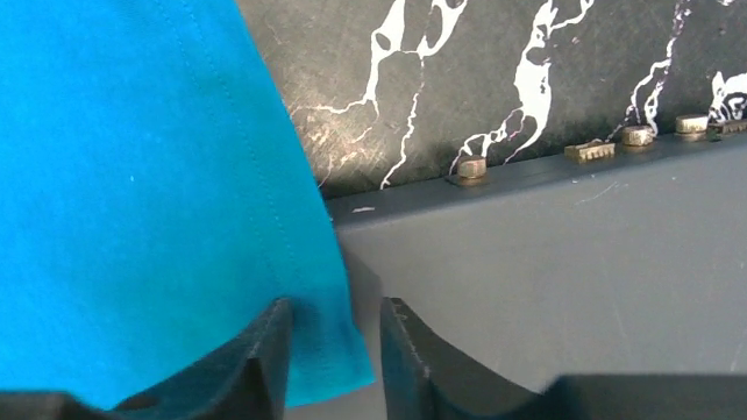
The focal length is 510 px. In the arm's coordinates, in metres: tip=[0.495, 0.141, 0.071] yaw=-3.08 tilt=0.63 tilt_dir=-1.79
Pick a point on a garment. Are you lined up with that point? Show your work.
Garment: pixel (89, 219)
Spot straight below the gripper: (312, 295)
Error right in the picture ≈ -0.066 m
Error up in the picture ≈ 0.022 m
Picture right, in the arm's axes = (cos(yaw), sin(yaw)) = (cos(-3.08), sin(-3.08)) = (-0.998, -0.062)
Picture up, in the arm's axes = (-sin(yaw), cos(yaw)) = (0.062, -0.998)
Move = error right × picture right + error up × picture up = -0.066 × (-0.998, -0.062) + 0.022 × (0.062, -0.998) = (0.067, -0.018) m
Goal = tip + move = (0.495, 0.141) + (0.067, -0.018) = (0.562, 0.123) m
Distance to move = √(0.067² + (-0.018)²) = 0.069 m
Lined up (within 0.02 m)? 0.069 ≥ 0.02, so no
